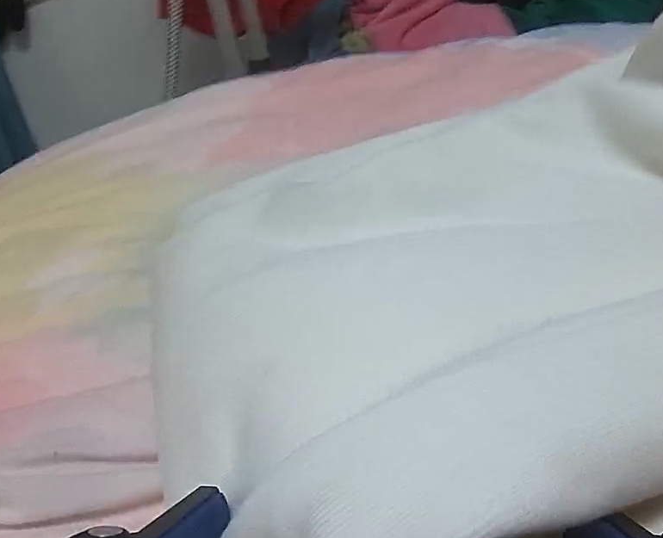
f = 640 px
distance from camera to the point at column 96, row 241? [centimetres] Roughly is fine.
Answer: I'd say 46 centimetres.
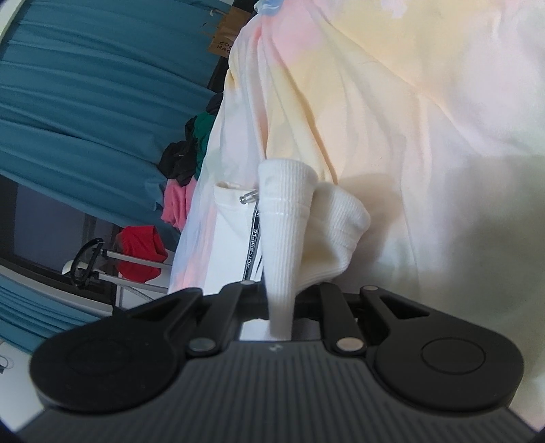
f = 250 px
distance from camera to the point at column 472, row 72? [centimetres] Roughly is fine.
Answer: I'd say 10 centimetres.
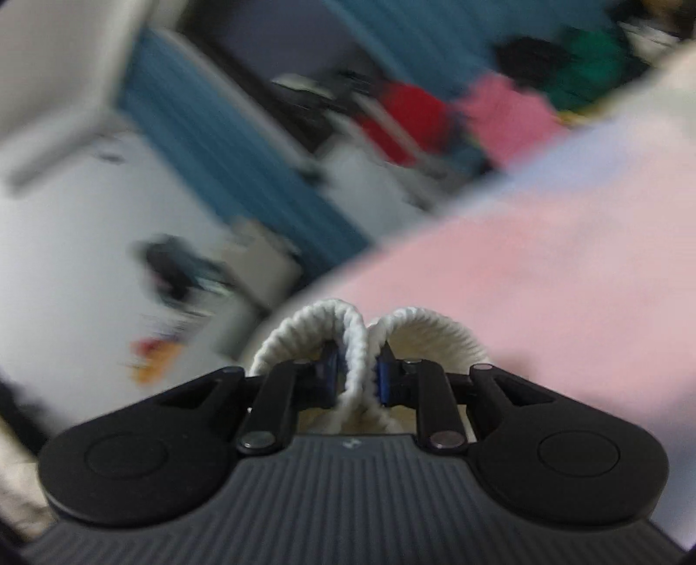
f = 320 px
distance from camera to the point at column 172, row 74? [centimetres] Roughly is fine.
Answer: I'd say 156 centimetres.
